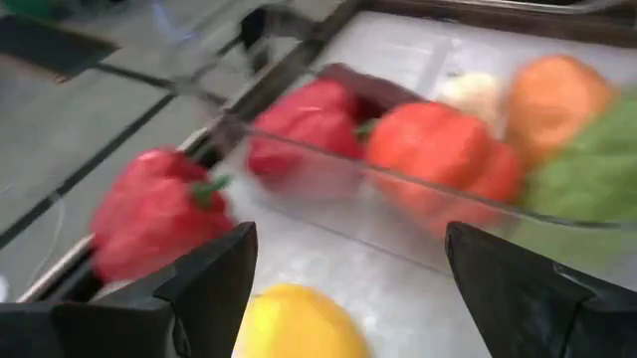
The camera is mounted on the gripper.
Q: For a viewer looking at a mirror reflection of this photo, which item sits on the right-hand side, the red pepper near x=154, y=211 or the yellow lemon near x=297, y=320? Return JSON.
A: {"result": "the red pepper"}
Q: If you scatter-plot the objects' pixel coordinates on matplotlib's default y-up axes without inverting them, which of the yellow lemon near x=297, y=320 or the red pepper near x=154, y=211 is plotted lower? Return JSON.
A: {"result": "the red pepper"}
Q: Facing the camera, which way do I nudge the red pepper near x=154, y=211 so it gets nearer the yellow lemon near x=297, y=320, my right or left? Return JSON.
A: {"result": "left"}
